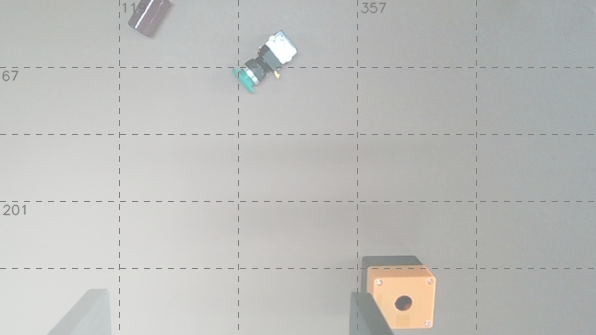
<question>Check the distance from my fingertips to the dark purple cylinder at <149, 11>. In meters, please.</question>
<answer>0.408 m.</answer>
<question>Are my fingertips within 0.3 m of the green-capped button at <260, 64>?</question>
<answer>No.</answer>
